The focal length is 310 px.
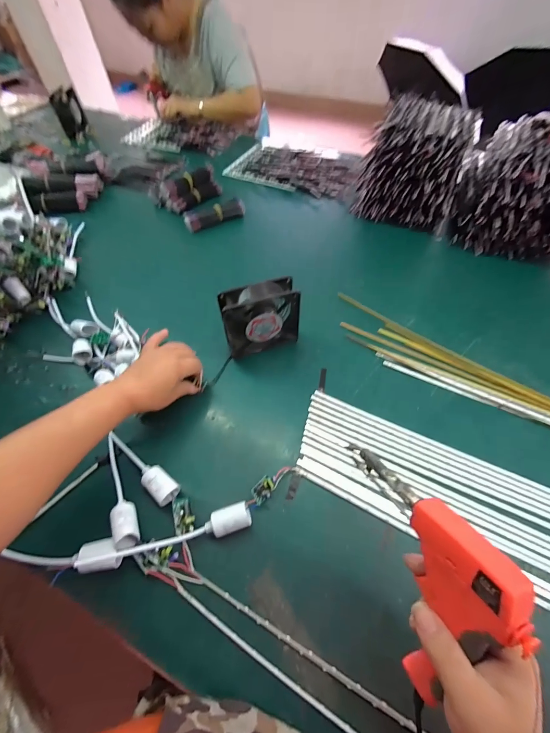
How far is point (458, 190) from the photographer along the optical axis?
799 millimetres

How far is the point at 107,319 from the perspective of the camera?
0.607 m

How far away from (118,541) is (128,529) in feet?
0.049

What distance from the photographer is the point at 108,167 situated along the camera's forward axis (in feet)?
3.149

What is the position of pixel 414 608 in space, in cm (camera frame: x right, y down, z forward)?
(10.9, 18.8, 24.1)

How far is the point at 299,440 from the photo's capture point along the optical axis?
0.444 m

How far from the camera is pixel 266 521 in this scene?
0.388 meters

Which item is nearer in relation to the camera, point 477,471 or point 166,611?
point 166,611

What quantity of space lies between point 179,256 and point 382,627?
76.1 centimetres

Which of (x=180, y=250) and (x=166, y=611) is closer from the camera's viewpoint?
(x=166, y=611)

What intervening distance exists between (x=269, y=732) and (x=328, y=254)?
31.66 inches

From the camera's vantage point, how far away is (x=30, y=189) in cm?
85.0

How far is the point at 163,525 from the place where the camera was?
385 millimetres

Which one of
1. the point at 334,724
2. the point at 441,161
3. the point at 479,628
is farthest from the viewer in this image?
the point at 441,161

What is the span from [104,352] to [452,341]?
0.619 m

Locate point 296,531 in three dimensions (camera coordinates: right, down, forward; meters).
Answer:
(0.027, 0.205, 0.386)

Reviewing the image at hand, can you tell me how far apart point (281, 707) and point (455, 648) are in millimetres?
191

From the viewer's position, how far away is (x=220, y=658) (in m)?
0.324

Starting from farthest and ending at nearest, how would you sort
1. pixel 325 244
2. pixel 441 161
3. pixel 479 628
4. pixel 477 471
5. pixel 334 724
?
pixel 325 244 > pixel 441 161 > pixel 477 471 > pixel 334 724 > pixel 479 628

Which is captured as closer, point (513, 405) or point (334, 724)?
point (334, 724)

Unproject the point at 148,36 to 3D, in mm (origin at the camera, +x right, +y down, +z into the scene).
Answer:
(-447, -1164, 1095)

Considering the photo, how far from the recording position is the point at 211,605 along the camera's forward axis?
1.124 feet

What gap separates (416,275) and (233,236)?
18.16 inches
